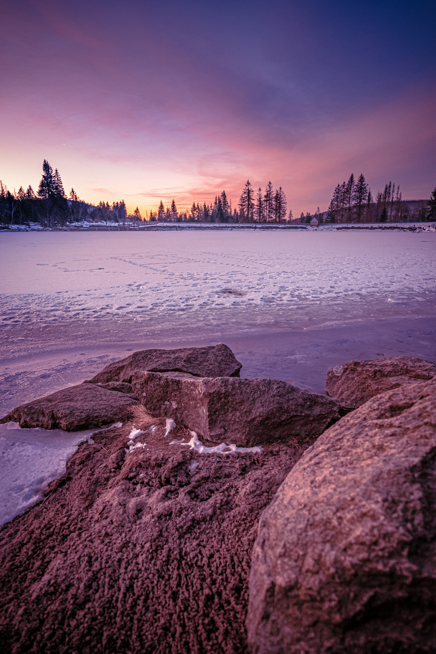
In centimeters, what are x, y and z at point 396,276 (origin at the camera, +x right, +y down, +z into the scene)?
(556, -157, 1002)

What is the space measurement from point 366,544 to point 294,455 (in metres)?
1.14

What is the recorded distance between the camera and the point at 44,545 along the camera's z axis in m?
1.50

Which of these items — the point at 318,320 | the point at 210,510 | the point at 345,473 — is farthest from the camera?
the point at 318,320

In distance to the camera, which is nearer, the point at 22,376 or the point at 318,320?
the point at 22,376

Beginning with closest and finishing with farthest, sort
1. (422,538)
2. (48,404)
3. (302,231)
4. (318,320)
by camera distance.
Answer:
(422,538), (48,404), (318,320), (302,231)

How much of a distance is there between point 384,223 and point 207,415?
6442 centimetres

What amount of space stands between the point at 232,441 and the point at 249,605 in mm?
1212

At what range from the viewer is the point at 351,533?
965 millimetres

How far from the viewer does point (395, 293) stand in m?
7.73

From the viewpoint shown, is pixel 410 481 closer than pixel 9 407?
Yes

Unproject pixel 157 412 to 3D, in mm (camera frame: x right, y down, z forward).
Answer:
(-499, 705, 2668)

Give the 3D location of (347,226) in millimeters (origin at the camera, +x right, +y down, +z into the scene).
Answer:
(21519, -16603, 53375)

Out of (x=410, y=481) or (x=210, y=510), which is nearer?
(x=410, y=481)

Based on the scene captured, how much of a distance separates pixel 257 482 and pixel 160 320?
4.50 metres

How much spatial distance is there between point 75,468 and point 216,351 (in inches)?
75.1

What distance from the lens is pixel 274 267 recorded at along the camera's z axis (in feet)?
40.3

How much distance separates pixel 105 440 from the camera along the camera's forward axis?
7.84 ft

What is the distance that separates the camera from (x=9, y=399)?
322 cm

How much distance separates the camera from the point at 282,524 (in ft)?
3.64

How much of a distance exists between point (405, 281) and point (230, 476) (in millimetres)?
9270

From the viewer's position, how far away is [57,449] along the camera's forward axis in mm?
2338

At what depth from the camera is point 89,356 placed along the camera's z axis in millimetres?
4398
